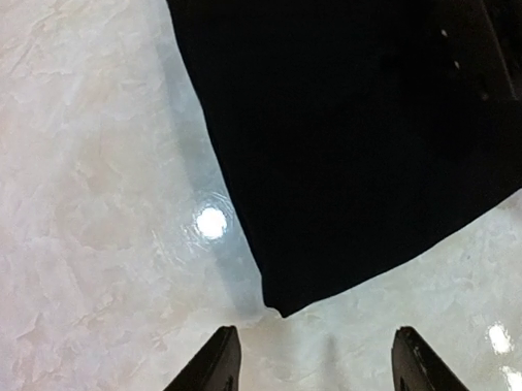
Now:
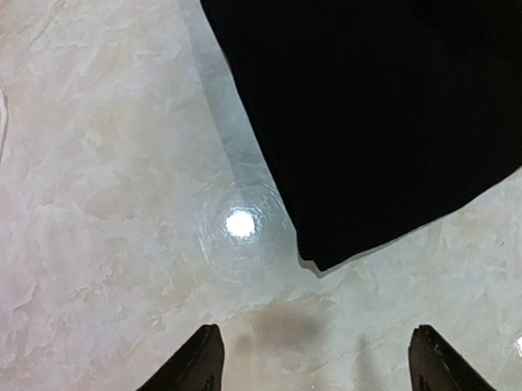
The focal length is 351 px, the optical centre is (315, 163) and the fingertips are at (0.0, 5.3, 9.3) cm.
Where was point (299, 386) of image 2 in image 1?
out of view
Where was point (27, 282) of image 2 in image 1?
[29, 311]
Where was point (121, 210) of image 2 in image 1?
[116, 241]
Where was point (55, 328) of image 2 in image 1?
[60, 354]
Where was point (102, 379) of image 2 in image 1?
out of view
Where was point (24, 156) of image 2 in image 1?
[15, 187]
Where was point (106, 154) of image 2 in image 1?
[98, 185]
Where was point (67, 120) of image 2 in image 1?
[56, 151]
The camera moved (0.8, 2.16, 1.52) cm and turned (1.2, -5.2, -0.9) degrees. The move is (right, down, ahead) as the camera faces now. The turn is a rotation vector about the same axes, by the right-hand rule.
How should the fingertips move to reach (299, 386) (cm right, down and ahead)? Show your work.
In image 1: out of view, so can't triangulate
Depth by eye ≈ 16.0 cm
Right of the camera ≈ -0.8 cm
Down from the camera ≈ 11.8 cm
Offset = (right, down, depth) - fingertips = (-0.8, 11.8, 16.0) - (0.0, 5.3, 9.3) = (-0.8, 6.5, 6.7) cm
Between the fingers? no
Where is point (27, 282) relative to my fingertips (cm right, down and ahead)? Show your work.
In image 1: (29, 311)
Lens distortion: too large to triangulate
Depth by eye ≈ 15.1 cm
Right of the camera ≈ -17.0 cm
Down from the camera ≈ 7.0 cm
Offset = (right, down, depth) - fingertips = (-17.0, 7.0, 15.1) - (0.0, 5.3, 9.3) = (-17.0, 1.7, 5.8) cm
Between the fingers? no
